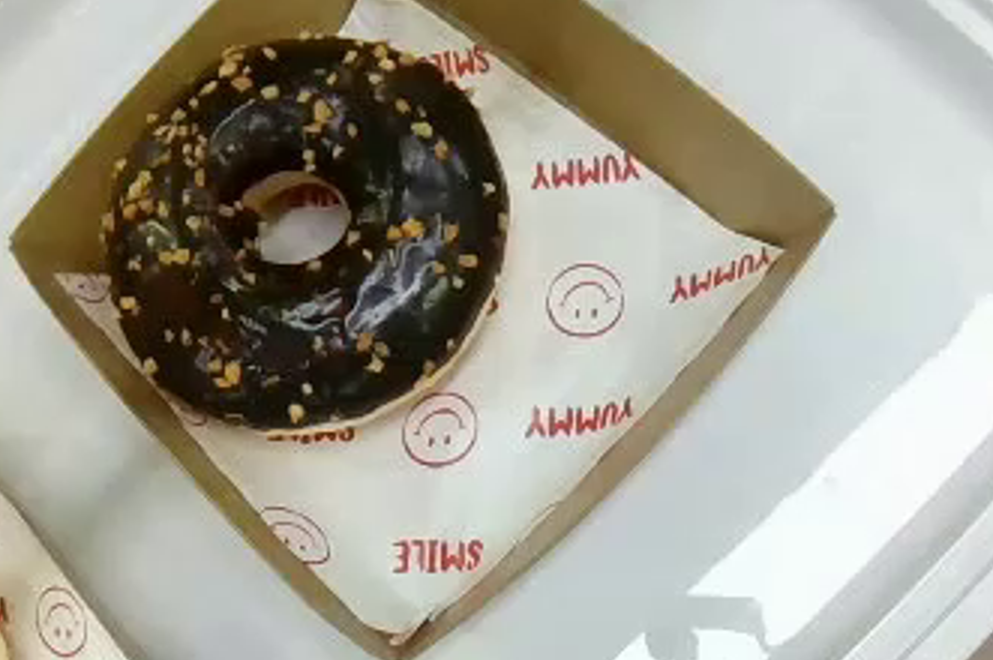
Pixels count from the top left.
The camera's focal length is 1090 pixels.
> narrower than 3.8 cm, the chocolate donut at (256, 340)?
no
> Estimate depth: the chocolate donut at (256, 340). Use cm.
23.0 cm
